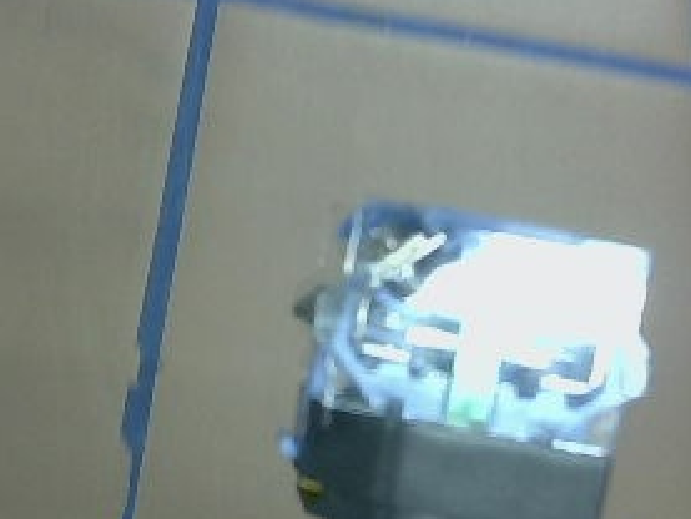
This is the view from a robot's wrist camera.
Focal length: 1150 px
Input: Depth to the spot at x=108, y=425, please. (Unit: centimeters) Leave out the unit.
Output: 45.0
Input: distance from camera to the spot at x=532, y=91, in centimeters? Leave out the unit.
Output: 56.0
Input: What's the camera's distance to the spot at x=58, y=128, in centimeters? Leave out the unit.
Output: 50.5
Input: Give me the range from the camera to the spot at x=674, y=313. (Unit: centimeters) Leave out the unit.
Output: 52.4
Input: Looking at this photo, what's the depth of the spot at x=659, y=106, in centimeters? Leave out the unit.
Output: 57.1
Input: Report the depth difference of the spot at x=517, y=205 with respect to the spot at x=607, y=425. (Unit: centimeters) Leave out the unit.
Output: 39.2
